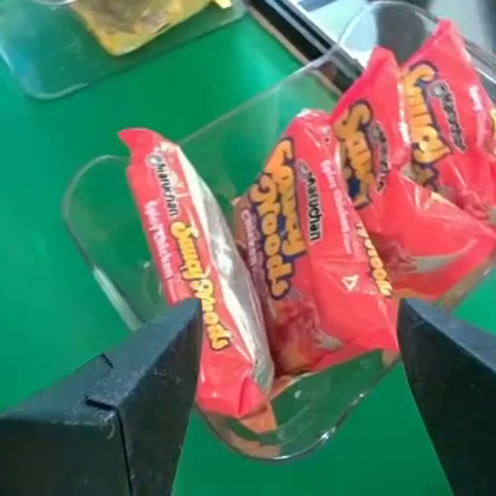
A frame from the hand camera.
* **lateral and vertical end effector move to the yellow Maruchan noodle packet seen at (126,22) (cm; use signs: + is right and down):** -14.3, -10.6
* **forward reach from the jaw tips to the yellow Maruchan noodle packet seen at (126,22) (cm):** 36.2
